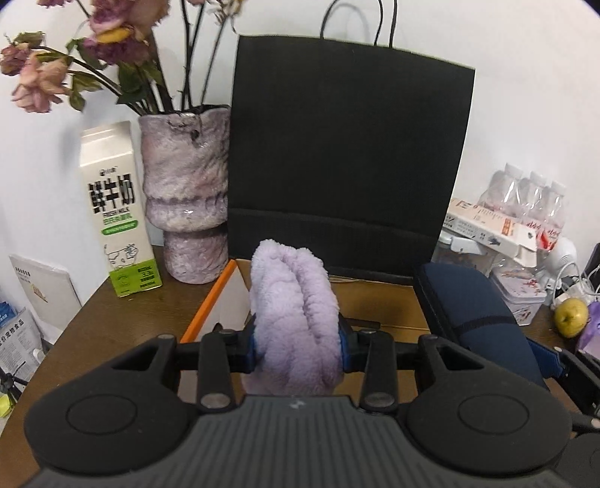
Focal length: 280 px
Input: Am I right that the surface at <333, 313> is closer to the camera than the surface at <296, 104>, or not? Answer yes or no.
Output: yes
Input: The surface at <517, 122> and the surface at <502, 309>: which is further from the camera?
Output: surface at <517, 122>
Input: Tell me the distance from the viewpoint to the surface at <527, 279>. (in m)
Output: 0.354
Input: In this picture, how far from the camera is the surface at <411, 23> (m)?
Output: 0.269
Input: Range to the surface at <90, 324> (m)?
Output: 0.294
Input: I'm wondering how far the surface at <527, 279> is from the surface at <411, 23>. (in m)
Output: 0.437
